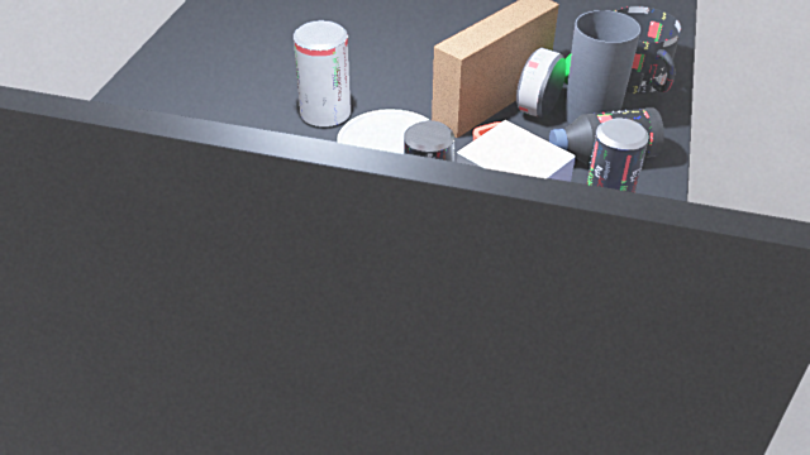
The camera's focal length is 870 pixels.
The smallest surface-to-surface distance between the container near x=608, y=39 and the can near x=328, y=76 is 11.0 inches.
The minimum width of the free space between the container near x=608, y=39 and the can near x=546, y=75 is 0.5 inches.
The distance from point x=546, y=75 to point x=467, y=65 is 4.3 inches.
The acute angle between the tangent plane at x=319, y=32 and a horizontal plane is 0 deg.
